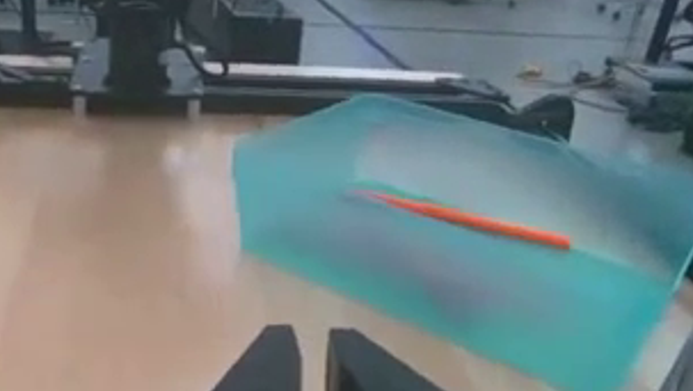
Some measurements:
> Check if pixel <282, 17> is closer to camera than pixel <666, 236>. Yes or no?
no
> How far off is pixel <190, 152> from whoever took this picture? In metres, please.
It's roughly 0.635 m from the lens.
> Depth to pixel <394, 206>, please. In metres, please.
That's 0.410 m.
